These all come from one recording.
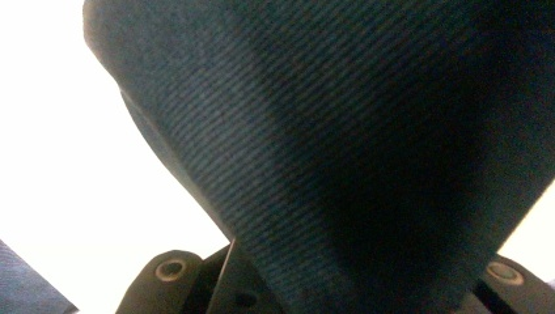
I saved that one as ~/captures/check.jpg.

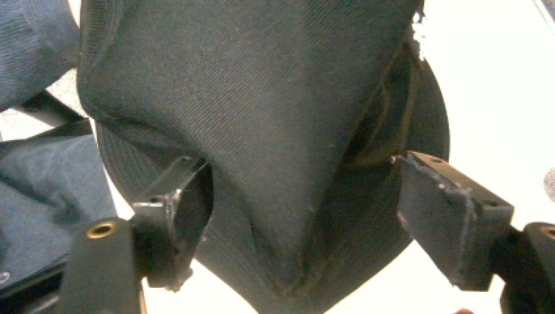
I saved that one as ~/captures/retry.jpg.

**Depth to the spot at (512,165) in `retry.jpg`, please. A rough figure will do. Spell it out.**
Thirty-four centimetres.

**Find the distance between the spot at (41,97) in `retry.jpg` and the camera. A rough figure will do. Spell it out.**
Fifty centimetres.

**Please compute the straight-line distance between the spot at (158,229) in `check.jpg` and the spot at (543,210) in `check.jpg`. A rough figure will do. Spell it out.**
Twenty-six centimetres.

